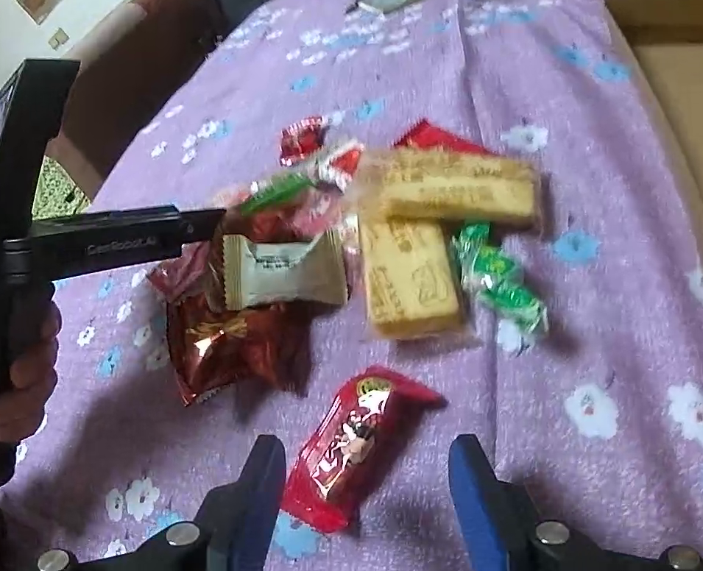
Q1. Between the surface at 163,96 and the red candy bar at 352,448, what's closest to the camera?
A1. The red candy bar at 352,448.

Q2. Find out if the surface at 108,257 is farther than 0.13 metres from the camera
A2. Yes.

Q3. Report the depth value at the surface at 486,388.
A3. 0.153 metres.

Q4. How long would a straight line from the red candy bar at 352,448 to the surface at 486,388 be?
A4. 0.052 metres.

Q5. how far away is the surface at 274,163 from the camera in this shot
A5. 0.314 metres.

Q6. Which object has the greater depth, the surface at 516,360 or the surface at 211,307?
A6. The surface at 211,307.

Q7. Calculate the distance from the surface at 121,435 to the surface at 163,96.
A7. 1.528 metres.

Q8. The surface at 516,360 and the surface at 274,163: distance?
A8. 0.228 metres.

